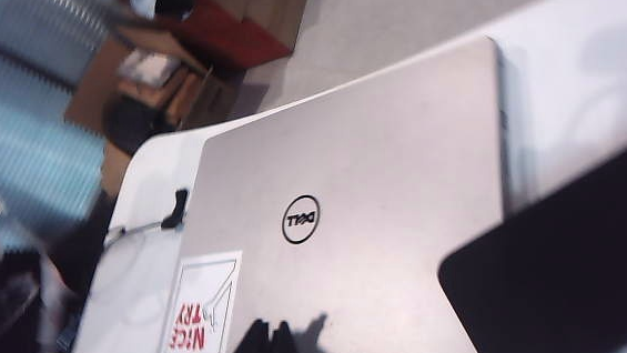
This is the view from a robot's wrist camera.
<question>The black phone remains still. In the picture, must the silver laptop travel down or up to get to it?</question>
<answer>down</answer>
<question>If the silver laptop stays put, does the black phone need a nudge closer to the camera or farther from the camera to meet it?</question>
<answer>farther</answer>
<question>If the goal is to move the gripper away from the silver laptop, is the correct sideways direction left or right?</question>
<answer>left</answer>
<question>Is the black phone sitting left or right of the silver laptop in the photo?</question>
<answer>right</answer>
